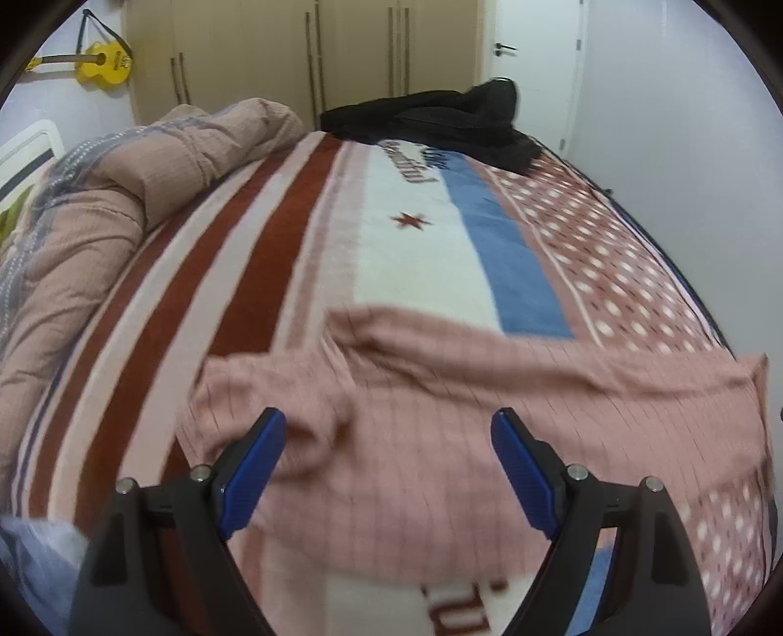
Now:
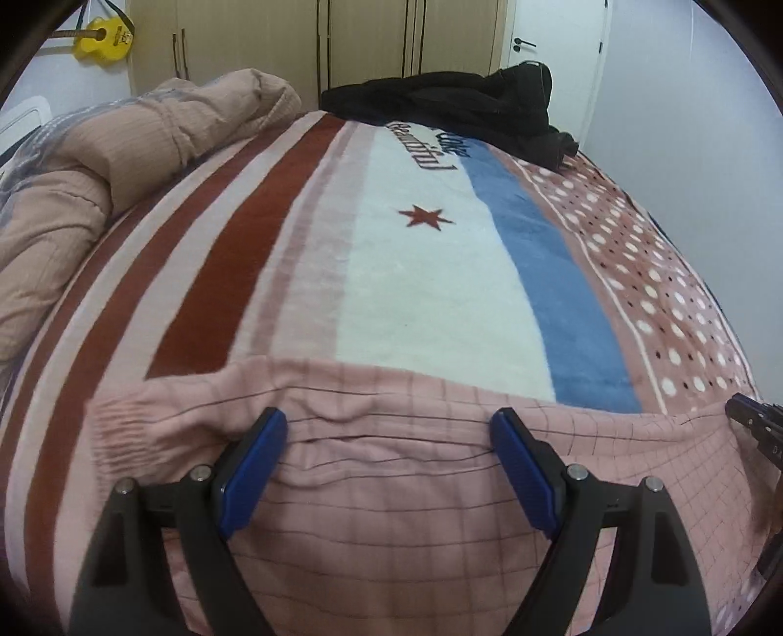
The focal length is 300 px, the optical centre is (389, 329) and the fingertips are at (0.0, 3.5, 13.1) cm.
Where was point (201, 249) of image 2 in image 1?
[243, 251]
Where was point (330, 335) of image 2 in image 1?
[350, 302]
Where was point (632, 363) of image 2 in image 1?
[568, 311]
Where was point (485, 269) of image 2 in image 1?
[455, 255]
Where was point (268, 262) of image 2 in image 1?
[300, 258]
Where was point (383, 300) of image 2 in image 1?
[384, 278]
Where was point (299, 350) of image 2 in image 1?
[328, 316]
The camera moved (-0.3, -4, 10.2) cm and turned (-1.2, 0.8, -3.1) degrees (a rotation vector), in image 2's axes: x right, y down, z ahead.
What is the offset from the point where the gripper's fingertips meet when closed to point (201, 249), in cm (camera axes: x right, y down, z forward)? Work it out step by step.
Same point in image 1: (243, 251)
Lens distortion: too large to triangulate
Depth ~ 25.9 cm
Right of the camera ~ -19.4 cm
Down from the camera ~ -8.3 cm
From the fingertips = (right, down, depth) - fingertips = (-19.4, -8.3, 25.9) - (0.0, 3.5, 13.1) = (-19.4, -11.8, 12.8) cm
Would the fingertips close on that exact spot? no
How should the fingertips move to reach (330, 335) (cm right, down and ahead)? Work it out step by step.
Same point in image 1: (350, 302)
Lens distortion: small
With the camera's turn undone = (350, 302) rotated by (1.2, -0.8, 3.1) degrees = (347, 293)
Parallax in y = 293 - 335 = -42 px
Pixels from centre = 293 - 329 = -36 px
Depth = (focal length * move down - pixels from centre * move ahead) / parallax = (300 * (-4) - (-36) * 10.2) / (-42) = (-1200 - (-367.2)) / (-42) = -832.8 / (-42) = 19.8 cm
Right of the camera = (x - centre x) * depth / focal length = (330 - 389) * 19.8 / 300 = -3.9 cm
Down from the camera = (y - centre y) * depth / focal length = (335 - 329) * 19.8 / 300 = 0.4 cm
From the fingertips = (right, down, depth) - fingertips = (-3.9, 0.4, 19.8) - (0.0, 3.5, 13.1) = (-3.9, -3.1, 6.7) cm
Would the fingertips close on that exact spot? no
